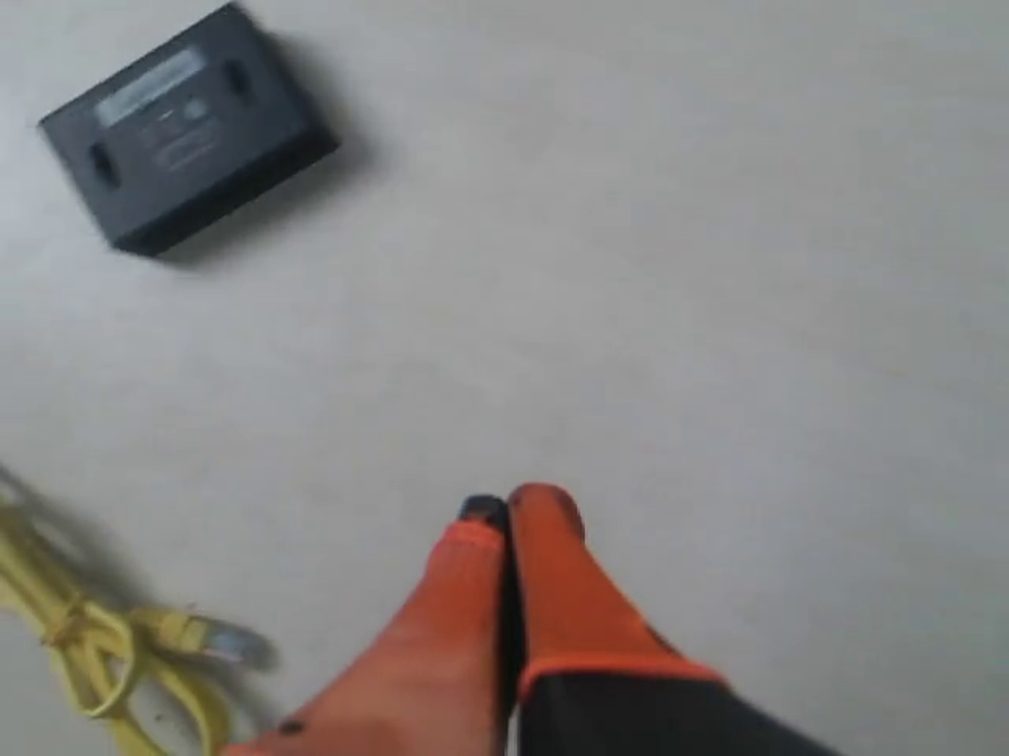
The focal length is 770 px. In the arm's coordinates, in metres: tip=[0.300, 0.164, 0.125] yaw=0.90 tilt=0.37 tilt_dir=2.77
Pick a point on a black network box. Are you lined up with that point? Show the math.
Black network box: pixel (186, 128)
Going straight down, the gripper lands at: (548, 445)
Gap right in the image ≈ -0.120 m
Gap up in the image ≈ 0.103 m
Image right, in the arm's axes = (cos(yaw), sin(yaw)) = (cos(0.90), sin(0.90)) = (0.622, 0.783)
Image up, in the arm's axes = (-sin(yaw), cos(yaw)) = (-0.783, 0.622)
Move = gap right * image right + gap up * image up = -0.120 * (0.622, 0.783) + 0.103 * (-0.783, 0.622) = (-0.155, -0.030) m
Target = tip + move = (0.300, 0.164) + (-0.155, -0.030) = (0.145, 0.134) m
Length of the move = sqrt((-0.155)^2 + (-0.030)^2) = 0.158 m
Lined up (within 0.02 m)? 0.158 >= 0.02, so no
